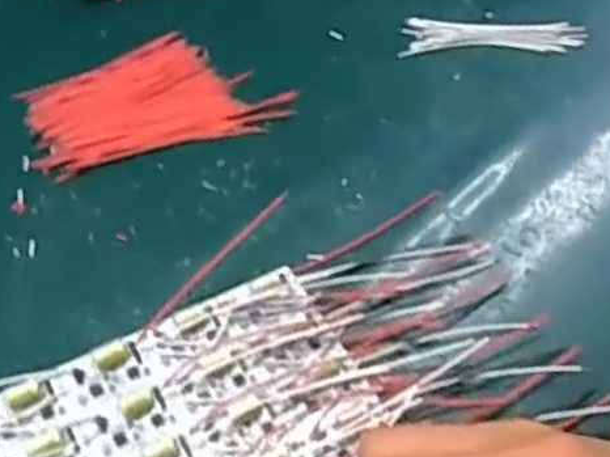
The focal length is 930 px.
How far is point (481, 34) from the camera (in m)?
0.493
